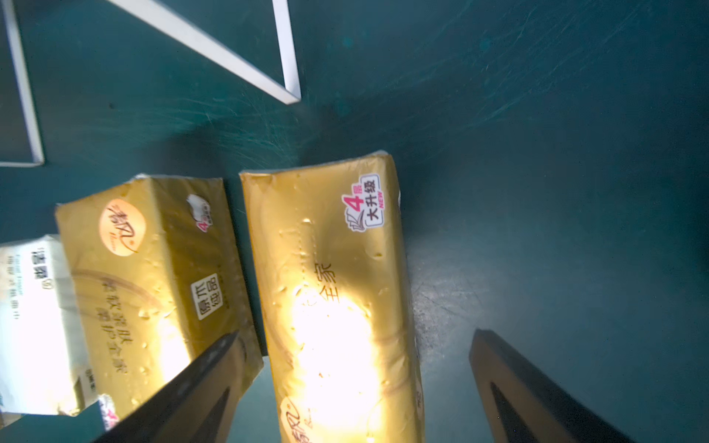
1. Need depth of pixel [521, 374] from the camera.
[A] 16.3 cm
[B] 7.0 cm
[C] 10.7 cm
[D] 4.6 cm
[B]
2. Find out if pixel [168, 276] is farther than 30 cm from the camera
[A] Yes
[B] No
[B]
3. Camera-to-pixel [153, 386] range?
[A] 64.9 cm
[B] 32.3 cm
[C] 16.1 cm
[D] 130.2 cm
[C]
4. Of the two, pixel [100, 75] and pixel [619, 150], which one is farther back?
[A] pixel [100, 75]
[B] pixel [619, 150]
[A]
